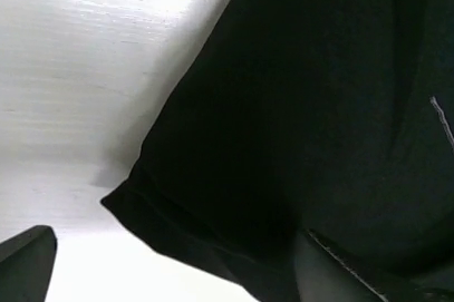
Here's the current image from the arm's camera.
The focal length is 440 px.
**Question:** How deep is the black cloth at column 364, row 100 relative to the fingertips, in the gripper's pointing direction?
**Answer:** around 5.2 cm

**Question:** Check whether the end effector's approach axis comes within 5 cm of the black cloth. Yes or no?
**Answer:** no

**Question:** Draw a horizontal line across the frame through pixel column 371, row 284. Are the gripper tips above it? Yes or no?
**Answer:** yes

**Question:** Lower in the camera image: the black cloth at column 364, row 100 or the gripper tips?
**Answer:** the gripper tips

